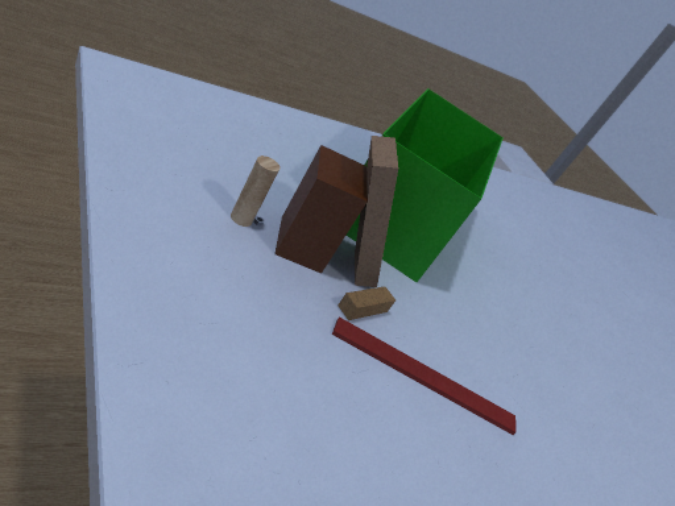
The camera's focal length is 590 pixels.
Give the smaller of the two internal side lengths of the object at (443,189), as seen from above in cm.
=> 12.3 cm
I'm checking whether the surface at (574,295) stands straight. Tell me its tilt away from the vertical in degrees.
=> 90 deg
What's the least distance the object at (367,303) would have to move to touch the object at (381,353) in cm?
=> 0.8 cm
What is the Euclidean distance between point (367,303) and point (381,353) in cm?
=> 5.3 cm
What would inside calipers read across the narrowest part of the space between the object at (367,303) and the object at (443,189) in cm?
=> 7.4 cm
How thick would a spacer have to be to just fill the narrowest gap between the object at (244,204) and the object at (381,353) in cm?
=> 14.0 cm
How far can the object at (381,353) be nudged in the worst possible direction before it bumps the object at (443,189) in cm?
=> 13.4 cm
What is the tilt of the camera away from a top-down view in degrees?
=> 57 deg
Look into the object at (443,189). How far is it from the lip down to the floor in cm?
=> 13.0 cm
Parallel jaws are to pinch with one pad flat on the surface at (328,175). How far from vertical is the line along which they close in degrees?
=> 1 deg
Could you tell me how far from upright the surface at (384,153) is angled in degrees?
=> 69 deg
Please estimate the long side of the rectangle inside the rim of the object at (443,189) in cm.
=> 23.6 cm
